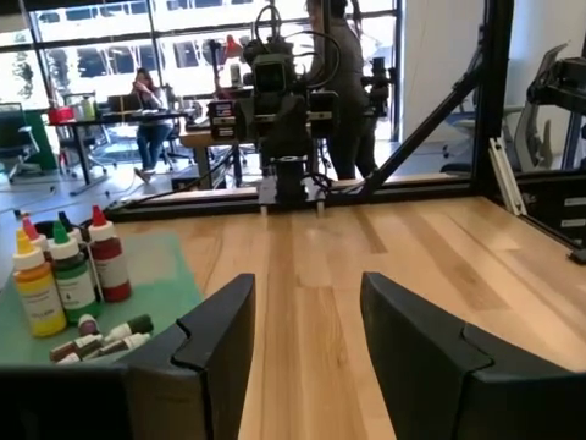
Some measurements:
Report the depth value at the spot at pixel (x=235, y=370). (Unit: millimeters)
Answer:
~78 mm
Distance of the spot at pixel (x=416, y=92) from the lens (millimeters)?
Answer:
~3878 mm
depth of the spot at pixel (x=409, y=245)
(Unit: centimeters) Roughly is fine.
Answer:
~58 cm
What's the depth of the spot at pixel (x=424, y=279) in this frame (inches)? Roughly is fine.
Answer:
~19 in
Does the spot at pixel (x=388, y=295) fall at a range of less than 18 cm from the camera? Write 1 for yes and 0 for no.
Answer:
1
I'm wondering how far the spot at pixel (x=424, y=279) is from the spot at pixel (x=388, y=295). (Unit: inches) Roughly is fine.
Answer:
~17 in
